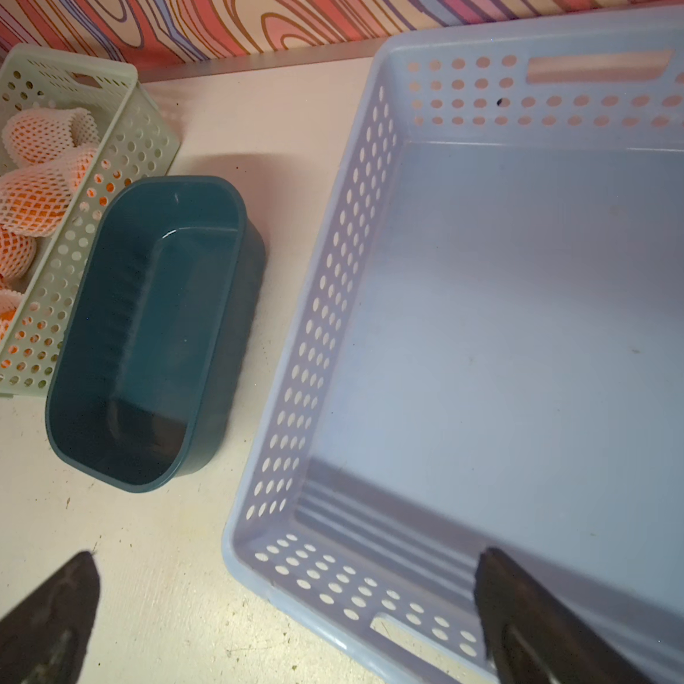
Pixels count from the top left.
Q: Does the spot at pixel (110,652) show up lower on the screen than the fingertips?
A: Yes
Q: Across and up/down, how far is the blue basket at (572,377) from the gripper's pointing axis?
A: Right 18.0 cm, down 4.0 cm
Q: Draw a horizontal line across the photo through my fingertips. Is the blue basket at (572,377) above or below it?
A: Above
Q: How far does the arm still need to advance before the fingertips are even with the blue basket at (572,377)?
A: 15.7 cm
